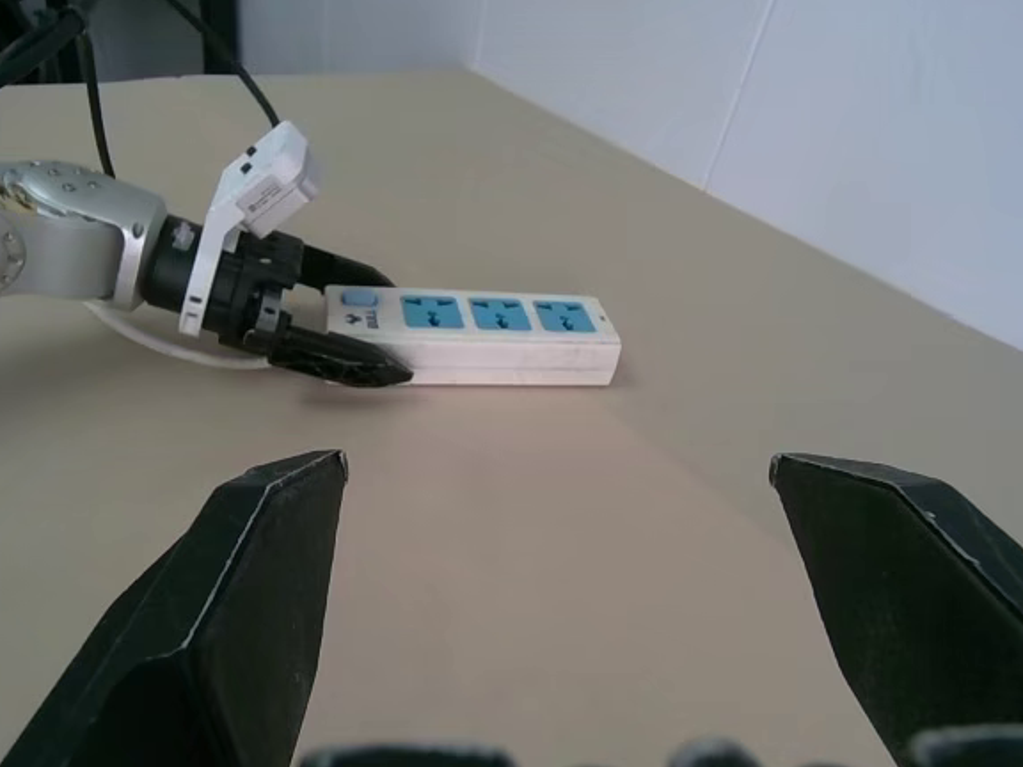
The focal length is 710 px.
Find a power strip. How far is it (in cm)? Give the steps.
Pixel: (460, 338)
Edges: (345, 334), (620, 343)
Span in the image = √((620 − 345)² + (343 − 334)²) = 275 px
Physical span ≈ 16.3 cm
Distance = focal length × physical span / span in the image = 710 × 16.3 / 275 = 42.1 cm
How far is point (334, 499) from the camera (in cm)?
9.9
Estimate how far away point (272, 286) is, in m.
0.35
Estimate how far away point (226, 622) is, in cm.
6.2
